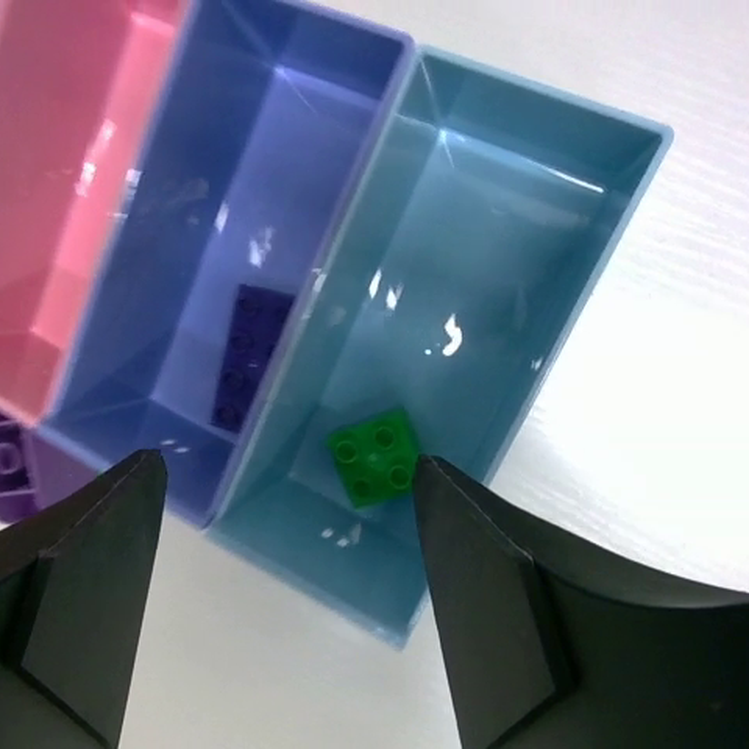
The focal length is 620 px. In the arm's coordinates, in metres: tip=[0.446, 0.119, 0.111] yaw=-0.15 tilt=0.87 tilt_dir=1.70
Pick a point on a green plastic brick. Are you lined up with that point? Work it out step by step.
Green plastic brick: pixel (375, 451)
Where the gripper would land if it went straight down: (362, 429)
Gap right in the picture ≈ 0.004 m
Gap up in the picture ≈ -0.008 m
Picture right, in the arm's axes = (cos(yaw), sin(yaw)) = (cos(-0.15), sin(-0.15)) = (0.989, -0.149)
Picture up, in the arm's axes = (-sin(yaw), cos(yaw)) = (0.149, 0.989)
Move = gap right · picture right + gap up · picture up = 0.004 · (0.989, -0.149) + (-0.008) · (0.149, 0.989) = (0.003, -0.009) m
Goal = tip + move = (0.446, 0.119) + (0.003, -0.009) = (0.449, 0.110) m
Length of the move = √(0.003² + (-0.009)²) = 0.009 m
Lined up (within 0.02 m)? 0.009 < 0.02, so yes
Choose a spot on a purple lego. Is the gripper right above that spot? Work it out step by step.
Purple lego: pixel (261, 312)
Where the gripper would land if it went straight down: (362, 429)
Gap right in the picture ≈ -0.045 m
Gap up in the picture ≈ 0.048 m
Picture right, in the arm's axes = (cos(yaw), sin(yaw)) = (cos(-0.15), sin(-0.15)) = (0.989, -0.149)
Picture up, in the arm's axes = (-sin(yaw), cos(yaw)) = (0.149, 0.989)
Move = gap right · picture right + gap up · picture up = -0.045 · (0.989, -0.149) + 0.048 · (0.149, 0.989) = (-0.037, 0.054) m
Goal = tip + move = (0.446, 0.119) + (-0.037, 0.054) = (0.409, 0.173) m
Length of the move = √((-0.037)² + 0.054²) = 0.065 m
Lined up (within 0.02 m)? 0.065 ≥ 0.02, so no
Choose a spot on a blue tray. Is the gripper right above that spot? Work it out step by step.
Blue tray: pixel (500, 194)
Where the gripper would land if it went straight down: (362, 429)
Gap right in the picture ≈ 0.051 m
Gap up in the picture ≈ 0.092 m
Picture right, in the arm's axes = (cos(yaw), sin(yaw)) = (cos(-0.15), sin(-0.15)) = (0.989, -0.149)
Picture up, in the arm's axes = (-sin(yaw), cos(yaw)) = (0.149, 0.989)
Move = gap right · picture right + gap up · picture up = 0.051 · (0.989, -0.149) + 0.092 · (0.149, 0.989) = (0.064, 0.083) m
Goal = tip + move = (0.446, 0.119) + (0.064, 0.083) = (0.510, 0.202) m
Length of the move = √(0.064² + 0.083²) = 0.105 m
Lined up (within 0.02 m)? 0.105 ≥ 0.02, so no
